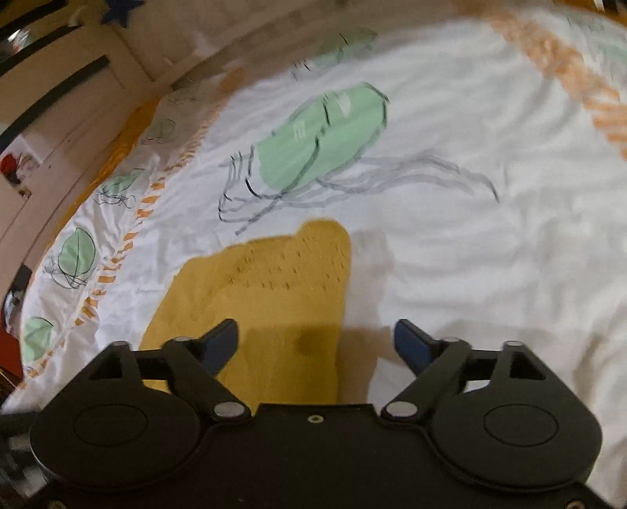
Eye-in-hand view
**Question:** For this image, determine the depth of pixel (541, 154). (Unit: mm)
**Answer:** That's 190 mm.

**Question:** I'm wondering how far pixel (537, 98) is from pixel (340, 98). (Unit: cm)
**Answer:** Looks like 28.3 cm.

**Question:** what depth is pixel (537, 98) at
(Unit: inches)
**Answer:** Depth: 9.1 in.

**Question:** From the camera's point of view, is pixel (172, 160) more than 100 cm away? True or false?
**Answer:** false

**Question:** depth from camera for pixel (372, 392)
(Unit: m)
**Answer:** That's 0.150 m.

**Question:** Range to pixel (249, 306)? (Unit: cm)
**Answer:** I'd estimate 20.5 cm.

